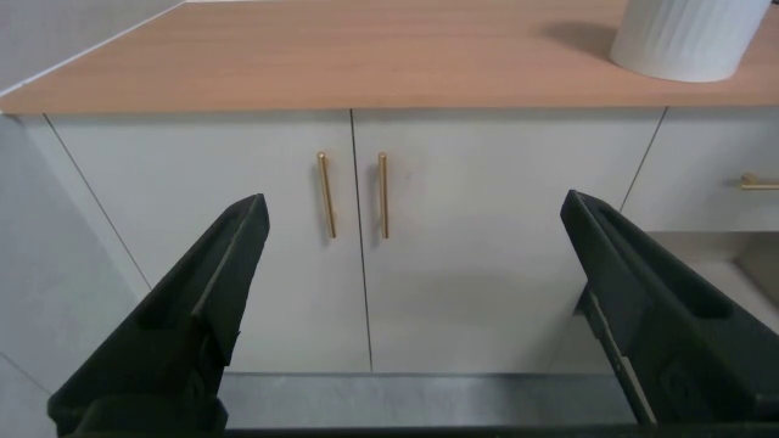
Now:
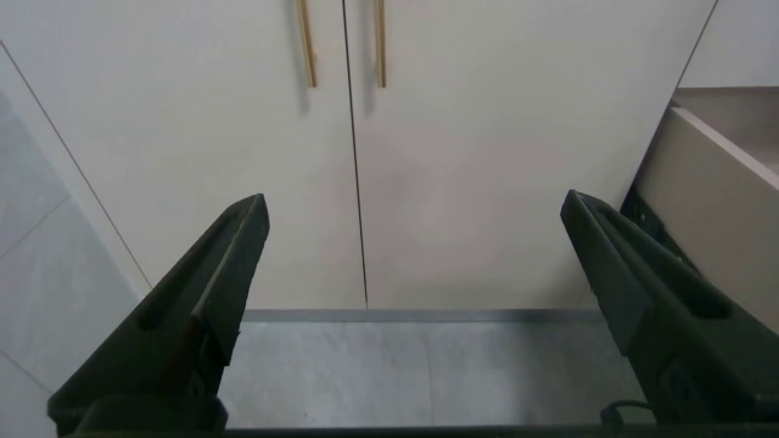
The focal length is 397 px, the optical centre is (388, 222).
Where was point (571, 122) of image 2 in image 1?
[533, 251]
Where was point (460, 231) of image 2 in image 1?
[448, 320]
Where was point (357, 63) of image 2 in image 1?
[366, 217]
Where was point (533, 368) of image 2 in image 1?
[512, 419]
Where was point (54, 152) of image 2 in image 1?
[126, 271]
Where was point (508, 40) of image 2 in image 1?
[481, 204]
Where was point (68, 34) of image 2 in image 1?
[149, 202]
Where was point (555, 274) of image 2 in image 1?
[528, 347]
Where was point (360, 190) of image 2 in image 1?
[368, 293]
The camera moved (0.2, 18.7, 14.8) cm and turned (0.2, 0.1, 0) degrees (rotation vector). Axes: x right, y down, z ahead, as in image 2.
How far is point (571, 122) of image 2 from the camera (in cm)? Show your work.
Match in image 1: (533, 251)
Lens distortion: small
Without the rotation = (533, 251) rotated by (-0.2, -0.1, 0) degrees = (532, 252)
Parallax in y = 252 - 122 = 130 px
Pixels from centre = 252 - 222 = 30 px
Depth = (focal length * move down - pixels from centre * move ahead) / parallax = (397 * 18.7 - 30 * 14.8) / 130 = (7423.9 - 444) / 130 = 6979.9 / 130 = 53.7 cm
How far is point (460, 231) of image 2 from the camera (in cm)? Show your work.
Match in image 1: (448, 320)
Lens distortion: small
Without the rotation = (448, 320) rotated by (-0.2, -0.1, 0) degrees = (447, 321)
Parallax in y = 321 - 231 = 90 px
Pixels from centre = 321 - 222 = 99 px
Depth = (focal length * move down - pixels from centre * move ahead) / parallax = (397 * 18.7 - 99 * 14.8) / 90 = (7423.9 - 1465.2) / 90 = 5958.7 / 90 = 66.2 cm
